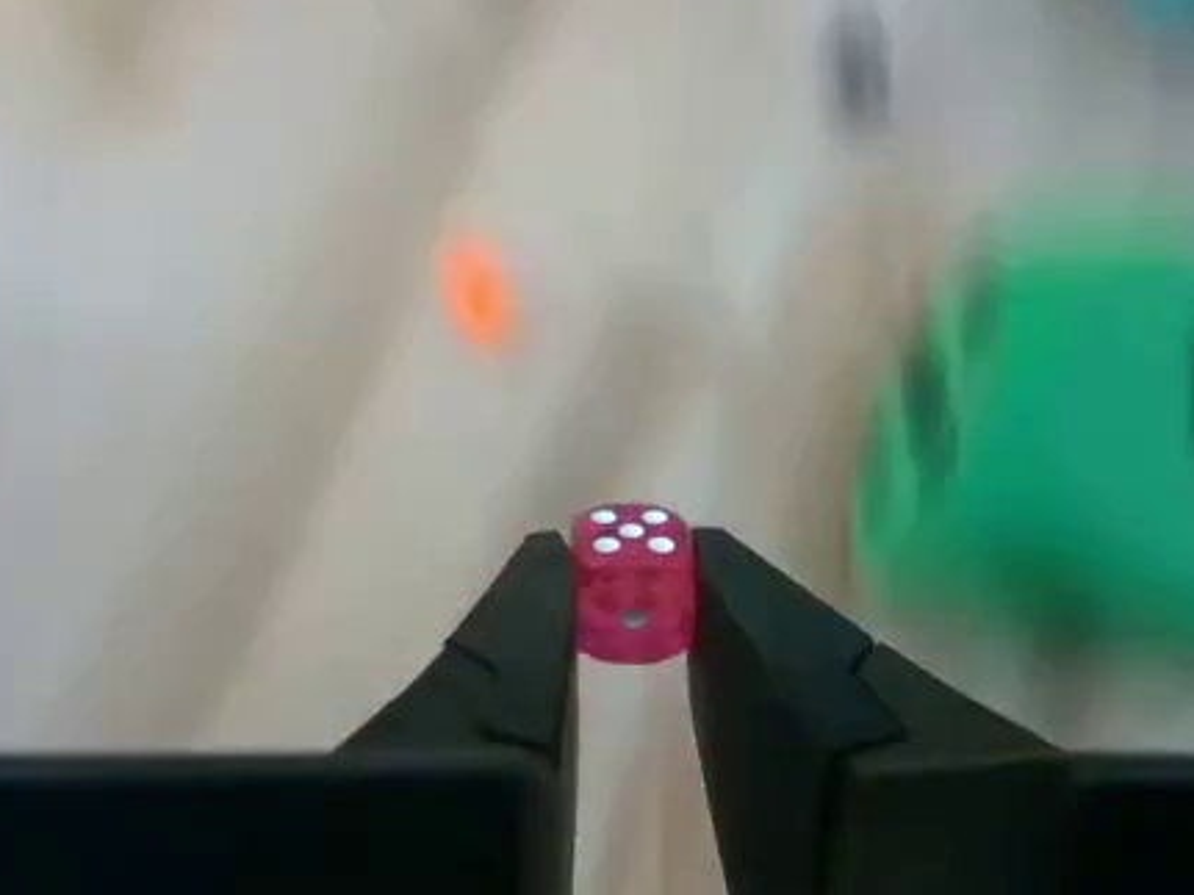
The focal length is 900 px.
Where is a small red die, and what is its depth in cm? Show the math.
Pixel: (630, 536)
Edge pixels: (633, 505), (633, 663)
Apparent size = 663 - 505 = 158 px
Real size: about 1.8 cm
Distance = focal length * real size / apparent size = 900 * 1.8 / 158 = 10.3 cm
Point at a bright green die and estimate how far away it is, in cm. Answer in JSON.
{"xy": [1145, 480], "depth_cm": 15.6}
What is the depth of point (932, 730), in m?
0.06
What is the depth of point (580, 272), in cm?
25.3
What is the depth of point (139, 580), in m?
0.22
